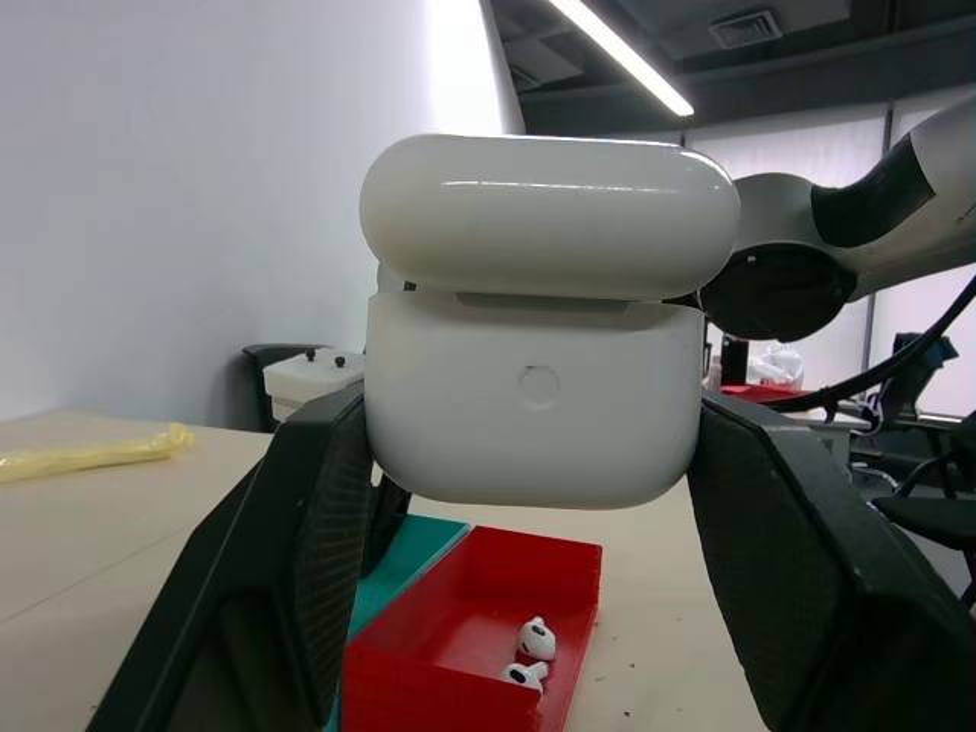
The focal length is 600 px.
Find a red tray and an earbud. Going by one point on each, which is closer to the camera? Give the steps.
Red tray: pixel (490, 583), depth ≈ 35.5 cm
Earbud: pixel (537, 641), depth ≈ 28.9 cm
Depths: 28.9 < 35.5
Closer to the camera: earbud
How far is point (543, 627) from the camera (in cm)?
29.9
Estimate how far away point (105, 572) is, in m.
0.365
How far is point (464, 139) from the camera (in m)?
0.079
